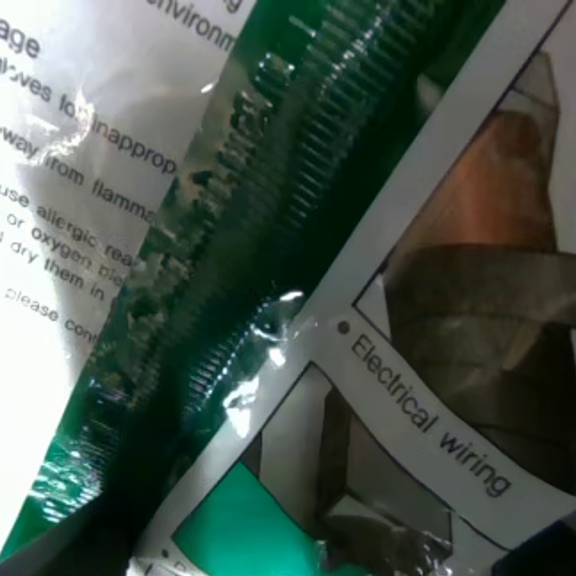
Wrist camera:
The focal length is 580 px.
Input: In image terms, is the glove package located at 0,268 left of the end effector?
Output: Yes
